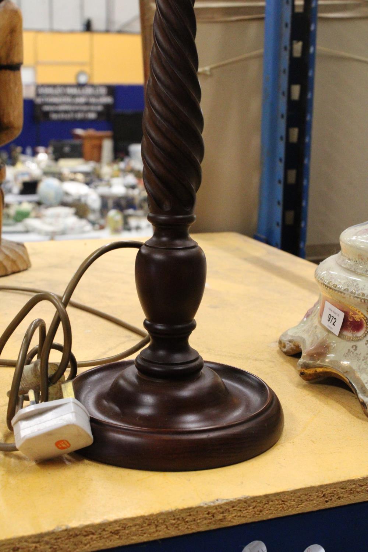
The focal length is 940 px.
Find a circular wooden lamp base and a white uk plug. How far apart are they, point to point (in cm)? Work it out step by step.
Circular wooden lamp base: pixel (177, 417), depth ≈ 62.8 cm
White uk plug: pixel (52, 428), depth ≈ 61.5 cm
Gap across the image ≈ 8.3 cm
Depth gap = 62.8 − 61.5 = 1.3 cm
Straight-line distance = √(gap across the image² + depth gap²) = √(8.3² + 1.3²) = 8.4 cm
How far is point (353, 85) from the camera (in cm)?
87.1
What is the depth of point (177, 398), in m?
0.63
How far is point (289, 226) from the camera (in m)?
0.90
